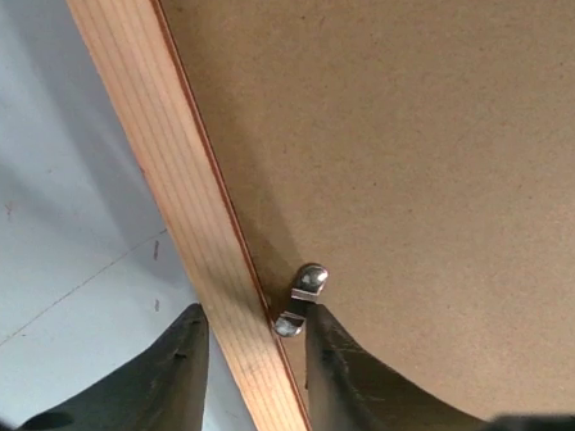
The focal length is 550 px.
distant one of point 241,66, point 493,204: Point 493,204.
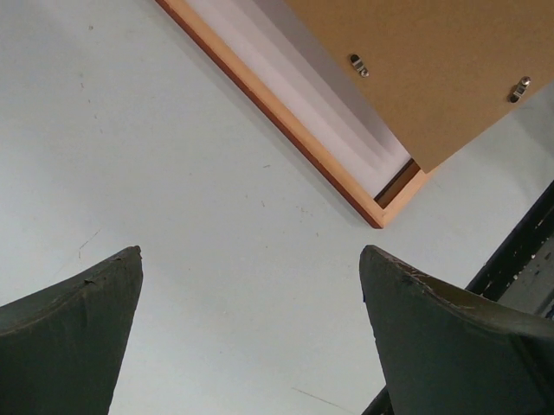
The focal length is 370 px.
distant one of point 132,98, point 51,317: Point 132,98.
